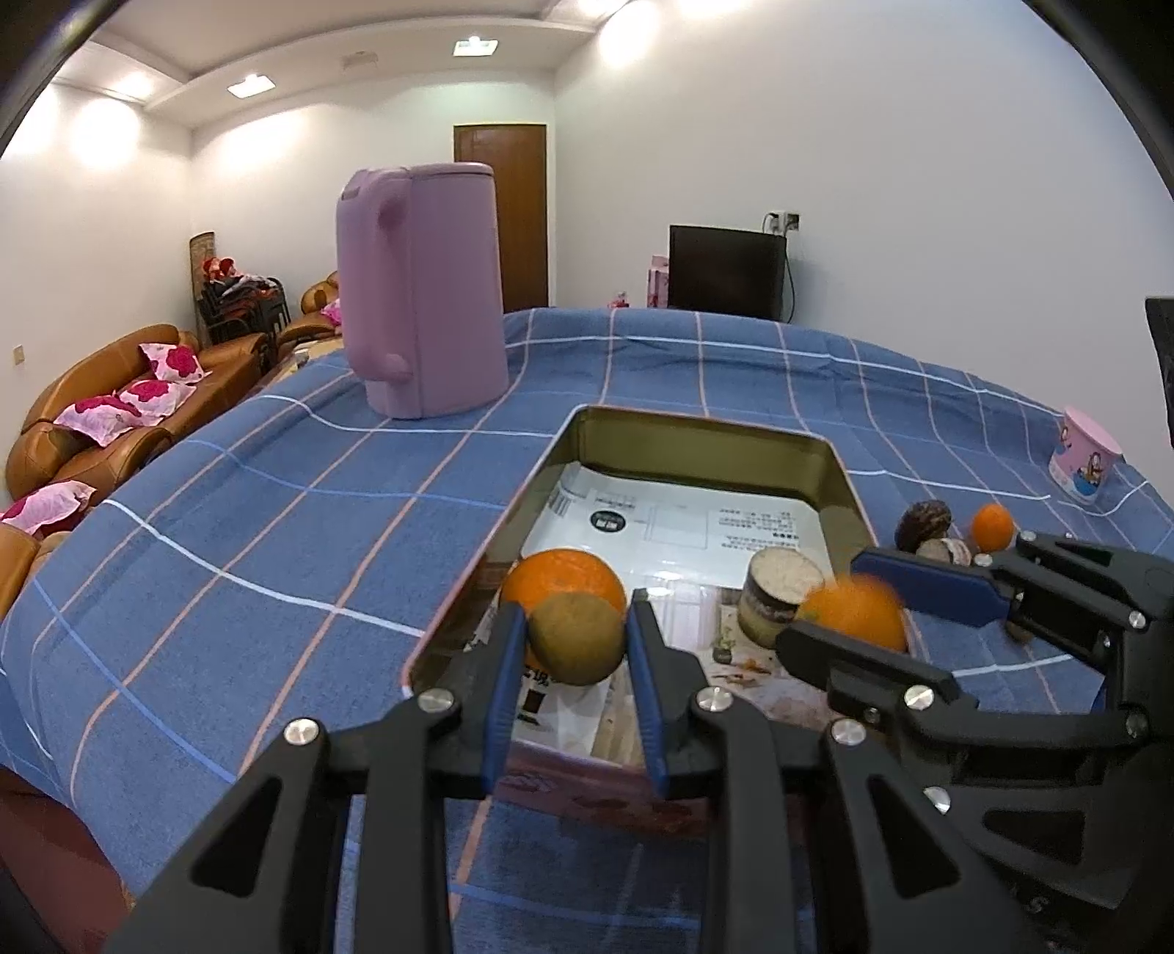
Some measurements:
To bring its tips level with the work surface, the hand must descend 4 cm.
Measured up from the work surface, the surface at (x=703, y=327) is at 5 cm.
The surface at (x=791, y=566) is 3 cm above the work surface.
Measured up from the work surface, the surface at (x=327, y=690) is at 0 cm.
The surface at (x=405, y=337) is 7 cm above the work surface.
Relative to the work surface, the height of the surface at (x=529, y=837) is 0 cm.
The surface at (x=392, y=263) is 13 cm above the work surface.
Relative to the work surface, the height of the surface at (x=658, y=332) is 4 cm.
